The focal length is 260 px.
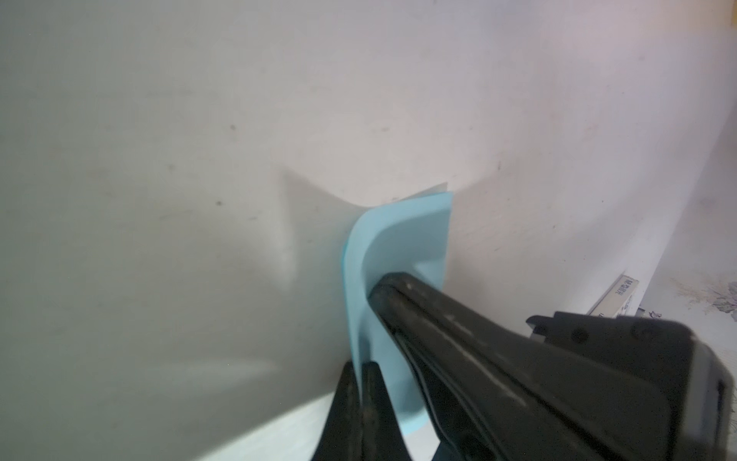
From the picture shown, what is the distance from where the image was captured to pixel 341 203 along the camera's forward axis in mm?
71

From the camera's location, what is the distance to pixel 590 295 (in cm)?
26.2

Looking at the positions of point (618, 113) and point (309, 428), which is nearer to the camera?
point (309, 428)

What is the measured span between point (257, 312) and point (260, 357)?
0.049 feet

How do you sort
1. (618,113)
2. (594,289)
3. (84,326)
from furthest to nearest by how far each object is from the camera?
(594,289) > (618,113) > (84,326)

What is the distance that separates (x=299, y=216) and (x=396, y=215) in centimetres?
3.2

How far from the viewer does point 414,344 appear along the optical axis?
0.082 metres

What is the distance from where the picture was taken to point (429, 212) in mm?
91

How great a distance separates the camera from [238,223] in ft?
0.191

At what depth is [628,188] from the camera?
212 millimetres

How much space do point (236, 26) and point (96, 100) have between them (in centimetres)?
2.5

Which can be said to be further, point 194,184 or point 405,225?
point 405,225

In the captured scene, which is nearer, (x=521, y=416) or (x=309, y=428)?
(x=521, y=416)

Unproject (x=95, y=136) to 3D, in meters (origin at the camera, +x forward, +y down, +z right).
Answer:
(0.042, -0.014, -0.044)

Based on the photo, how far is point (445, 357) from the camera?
75 millimetres

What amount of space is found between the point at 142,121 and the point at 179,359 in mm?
51

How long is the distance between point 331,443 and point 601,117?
0.191 meters

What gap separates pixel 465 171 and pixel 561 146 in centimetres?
7.1

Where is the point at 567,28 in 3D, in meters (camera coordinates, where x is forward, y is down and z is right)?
(0.099, -0.072, 0.078)

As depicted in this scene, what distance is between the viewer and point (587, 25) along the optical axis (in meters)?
0.106

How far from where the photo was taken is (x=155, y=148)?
0.046 meters

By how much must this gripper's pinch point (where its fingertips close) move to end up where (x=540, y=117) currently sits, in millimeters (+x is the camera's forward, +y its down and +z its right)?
(13, -94, 74)

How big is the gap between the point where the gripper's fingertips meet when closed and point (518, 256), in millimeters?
102

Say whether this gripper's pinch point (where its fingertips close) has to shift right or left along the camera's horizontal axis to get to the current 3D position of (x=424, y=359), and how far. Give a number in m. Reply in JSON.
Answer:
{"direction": "right", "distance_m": 0.019}

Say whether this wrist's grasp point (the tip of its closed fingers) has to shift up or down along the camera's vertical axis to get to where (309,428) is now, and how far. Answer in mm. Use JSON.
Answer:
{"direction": "down", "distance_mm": 20}

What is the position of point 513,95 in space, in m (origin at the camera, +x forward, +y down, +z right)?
(0.094, -0.045, 0.055)

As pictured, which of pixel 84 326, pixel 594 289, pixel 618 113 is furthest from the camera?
pixel 594 289
